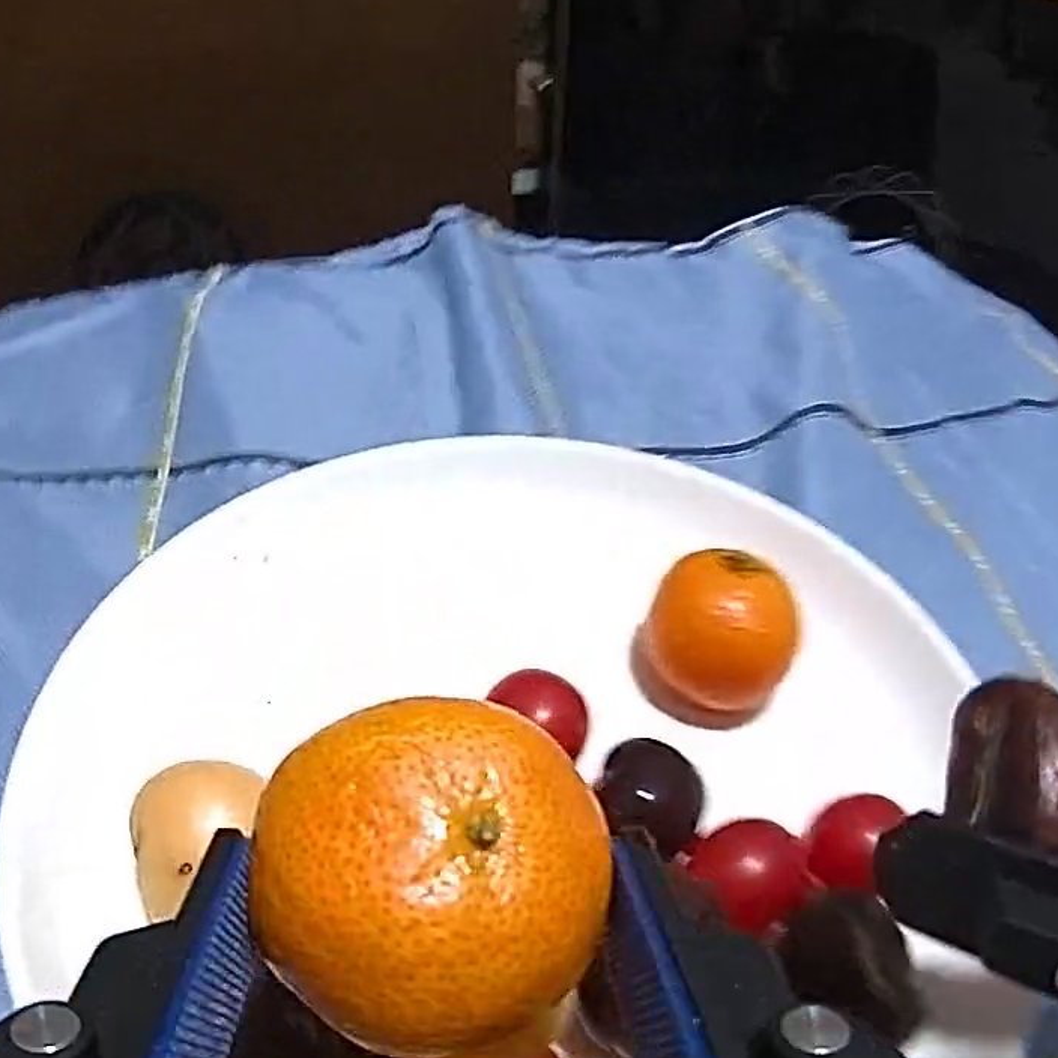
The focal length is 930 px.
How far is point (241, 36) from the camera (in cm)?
89.7
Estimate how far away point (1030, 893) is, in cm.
10.2
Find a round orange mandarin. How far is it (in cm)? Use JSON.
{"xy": [435, 878], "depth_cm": 9.8}
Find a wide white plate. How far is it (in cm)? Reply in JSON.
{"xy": [202, 600], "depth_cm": 25.6}
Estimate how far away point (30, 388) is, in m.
0.366
